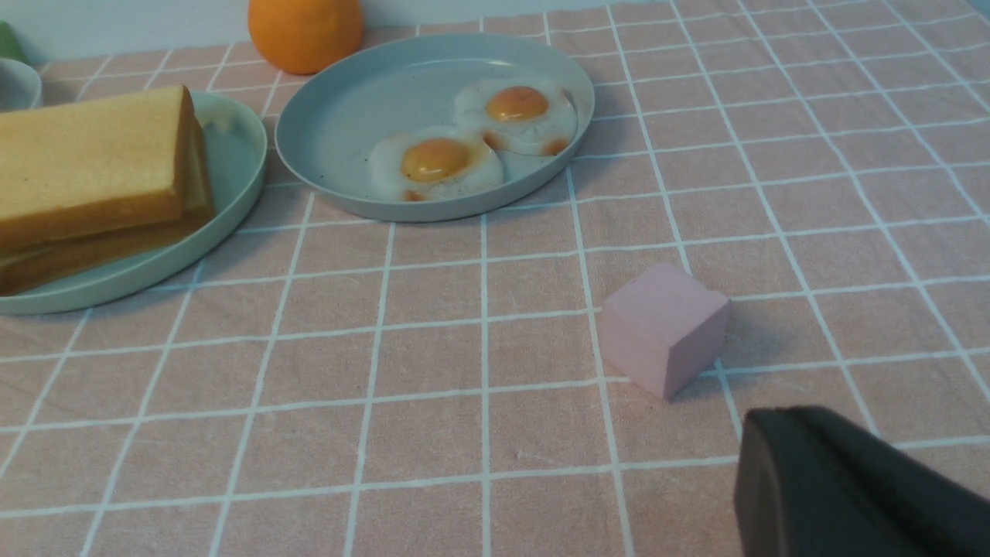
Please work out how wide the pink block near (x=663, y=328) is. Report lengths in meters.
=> My estimate is 0.049 meters.
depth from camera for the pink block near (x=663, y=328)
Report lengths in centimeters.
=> 25.7 centimeters or so.
